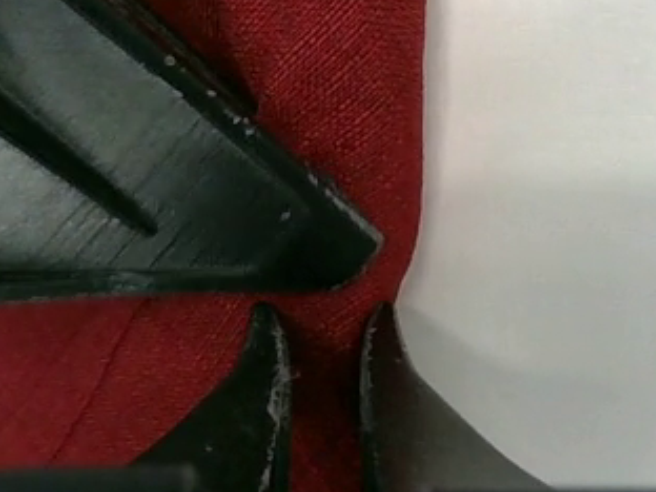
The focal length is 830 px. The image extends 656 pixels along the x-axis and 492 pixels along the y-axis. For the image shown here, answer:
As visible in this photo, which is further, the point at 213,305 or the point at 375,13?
the point at 213,305

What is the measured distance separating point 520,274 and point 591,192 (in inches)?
0.74

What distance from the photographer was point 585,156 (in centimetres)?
13.5

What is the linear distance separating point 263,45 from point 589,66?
0.055 meters

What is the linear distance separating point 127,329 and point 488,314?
86 millimetres

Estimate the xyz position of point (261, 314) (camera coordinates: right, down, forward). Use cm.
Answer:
(-1.1, 1.2, 14.1)

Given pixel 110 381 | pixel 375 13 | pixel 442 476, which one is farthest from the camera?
pixel 110 381

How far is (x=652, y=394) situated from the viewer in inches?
5.19

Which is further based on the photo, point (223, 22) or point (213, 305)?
point (213, 305)

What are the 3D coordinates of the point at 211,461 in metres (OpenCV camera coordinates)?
(-0.012, 0.022, 0.085)

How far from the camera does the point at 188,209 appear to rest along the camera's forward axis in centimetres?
12.2

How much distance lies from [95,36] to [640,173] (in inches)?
3.37

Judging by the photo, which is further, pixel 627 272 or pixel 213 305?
pixel 213 305

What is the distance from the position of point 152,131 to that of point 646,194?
0.253 feet

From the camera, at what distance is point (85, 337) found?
0.197 meters

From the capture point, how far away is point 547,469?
0.143 m

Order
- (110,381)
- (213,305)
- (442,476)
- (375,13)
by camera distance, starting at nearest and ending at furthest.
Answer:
(442,476) → (375,13) → (213,305) → (110,381)

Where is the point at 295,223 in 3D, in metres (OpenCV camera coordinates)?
(-0.005, -0.003, 0.125)

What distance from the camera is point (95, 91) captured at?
117mm

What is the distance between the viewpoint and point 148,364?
18.7 centimetres

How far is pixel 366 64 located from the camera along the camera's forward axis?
14.0cm

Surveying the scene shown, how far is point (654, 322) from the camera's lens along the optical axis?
131mm
